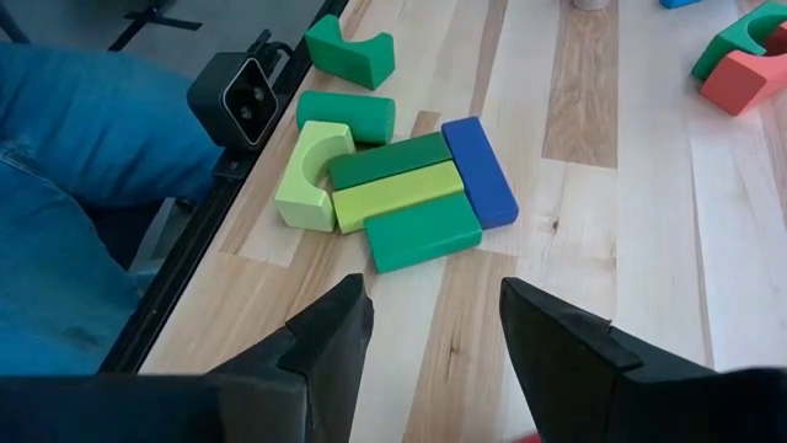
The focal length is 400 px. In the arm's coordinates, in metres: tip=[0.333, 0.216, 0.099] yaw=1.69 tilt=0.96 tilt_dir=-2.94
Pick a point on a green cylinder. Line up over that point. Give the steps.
Green cylinder: at (364, 112)
Where the gripper would land: (443, 379)
Error right in the image: about -0.041 m
Error up in the image: about 0.154 m
Image right, in the arm's axes = (cos(yaw), sin(yaw)) = (cos(1.69), sin(1.69)) = (-0.119, 0.993)
Image up, in the arm's axes = (-sin(yaw), cos(yaw)) = (-0.993, -0.119)
Move = error right * image right + error up * image up = -0.041 * (-0.119, 0.993) + 0.154 * (-0.993, -0.119) = (-0.148, -0.059) m
Goal = tip + move = (0.333, 0.216) + (-0.148, -0.059) = (0.185, 0.157) m
Distance to move = sqrt((-0.148)^2 + (-0.059)^2) = 0.159 m
Lined up already (within 0.02 m)? 0.159 >= 0.02, so no
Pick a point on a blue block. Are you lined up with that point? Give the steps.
Blue block: at (487, 190)
Where the gripper would land: (443, 379)
Error right in the image: about 0.030 m
Error up in the image: about 0.099 m
Image right, in the arm's axes = (cos(yaw), sin(yaw)) = (cos(1.69), sin(1.69)) = (-0.119, 0.993)
Image up, in the arm's axes = (-sin(yaw), cos(yaw)) = (-0.993, -0.119)
Move = error right * image right + error up * image up = 0.030 * (-0.119, 0.993) + 0.099 * (-0.993, -0.119) = (-0.102, 0.018) m
Goal = tip + move = (0.333, 0.216) + (-0.102, 0.018) = (0.231, 0.234) m
Distance to move = sqrt((-0.102)^2 + 0.018^2) = 0.104 m
Lined up (within 0.02 m)? 0.104 >= 0.02, so no
